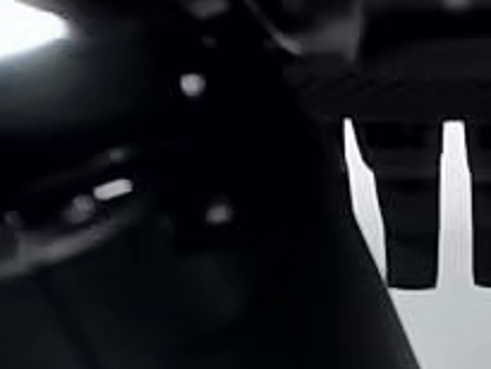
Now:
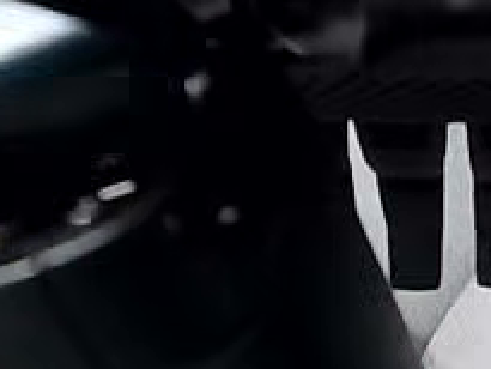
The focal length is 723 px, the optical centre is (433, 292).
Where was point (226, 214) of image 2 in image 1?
on the gripper
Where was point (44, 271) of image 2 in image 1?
on the gripper
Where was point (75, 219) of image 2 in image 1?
on the gripper
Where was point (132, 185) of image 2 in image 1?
on the gripper
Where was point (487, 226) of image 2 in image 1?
on the gripper
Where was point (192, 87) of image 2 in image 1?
on the gripper
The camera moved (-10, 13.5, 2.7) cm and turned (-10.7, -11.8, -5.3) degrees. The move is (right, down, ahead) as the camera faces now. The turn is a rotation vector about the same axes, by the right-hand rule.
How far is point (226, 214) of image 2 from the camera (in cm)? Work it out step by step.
Match in image 1: it moves with the camera, so can't triangulate
Estimated depth ≈ 4.8 cm
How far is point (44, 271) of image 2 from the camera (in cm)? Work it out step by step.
Match in image 1: it moves with the camera, so can't triangulate
Estimated depth ≈ 4.3 cm
